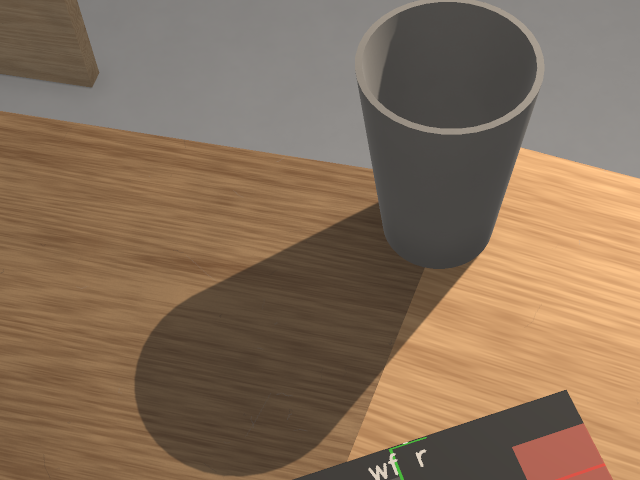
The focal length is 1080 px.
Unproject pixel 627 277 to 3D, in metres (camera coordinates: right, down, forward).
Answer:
(0.148, 0.018, 0.520)

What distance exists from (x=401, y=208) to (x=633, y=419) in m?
0.138

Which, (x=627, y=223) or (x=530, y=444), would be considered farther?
(x=627, y=223)

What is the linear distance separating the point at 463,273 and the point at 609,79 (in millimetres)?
1283

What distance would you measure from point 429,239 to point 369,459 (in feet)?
0.389

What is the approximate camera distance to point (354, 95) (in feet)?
5.657

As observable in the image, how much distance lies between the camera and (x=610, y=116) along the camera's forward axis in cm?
167.4

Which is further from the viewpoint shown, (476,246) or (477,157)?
(476,246)

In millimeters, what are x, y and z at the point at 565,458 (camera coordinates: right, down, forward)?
(96, 86, 426)

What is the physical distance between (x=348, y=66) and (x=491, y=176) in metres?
1.322

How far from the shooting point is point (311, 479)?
42.6 centimetres

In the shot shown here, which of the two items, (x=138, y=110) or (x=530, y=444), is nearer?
(x=530, y=444)

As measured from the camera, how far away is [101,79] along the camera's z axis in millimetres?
1770

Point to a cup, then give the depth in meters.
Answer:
(445, 89), 0.508 meters

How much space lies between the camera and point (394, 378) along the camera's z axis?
49.5cm

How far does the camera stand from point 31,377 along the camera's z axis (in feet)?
1.656

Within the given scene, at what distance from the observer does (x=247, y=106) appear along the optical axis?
1.722 m

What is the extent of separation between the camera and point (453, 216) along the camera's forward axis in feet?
1.588
